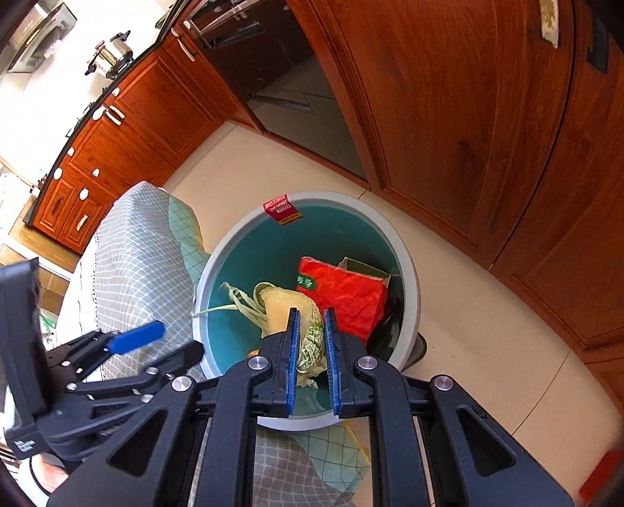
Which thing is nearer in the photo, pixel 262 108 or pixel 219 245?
pixel 219 245

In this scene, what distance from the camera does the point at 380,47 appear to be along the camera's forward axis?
226mm

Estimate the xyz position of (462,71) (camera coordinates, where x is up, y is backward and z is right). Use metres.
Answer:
(0.195, -0.174, 0.162)

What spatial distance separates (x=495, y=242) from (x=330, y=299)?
1.189 feet

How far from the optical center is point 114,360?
210mm

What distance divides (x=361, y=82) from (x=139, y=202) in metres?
0.48

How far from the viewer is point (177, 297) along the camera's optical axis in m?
0.30

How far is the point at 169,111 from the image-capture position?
1025 millimetres

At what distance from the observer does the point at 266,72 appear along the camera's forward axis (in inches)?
19.49

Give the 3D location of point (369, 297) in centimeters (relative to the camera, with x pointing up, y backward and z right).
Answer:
(-3.8, -20.6, 4.9)

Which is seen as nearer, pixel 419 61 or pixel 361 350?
pixel 361 350

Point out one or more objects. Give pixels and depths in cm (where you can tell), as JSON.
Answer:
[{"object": "pale melon rind", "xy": [278, 311]}, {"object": "bin", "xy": [408, 272], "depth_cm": 18.6}]

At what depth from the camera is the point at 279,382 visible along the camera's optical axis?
7.3 cm

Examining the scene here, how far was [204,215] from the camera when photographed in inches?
42.12

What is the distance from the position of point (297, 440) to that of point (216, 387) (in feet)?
0.64

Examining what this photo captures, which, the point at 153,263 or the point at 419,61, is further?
the point at 153,263

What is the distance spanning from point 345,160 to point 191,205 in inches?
34.38

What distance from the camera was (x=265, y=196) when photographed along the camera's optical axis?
0.95 metres
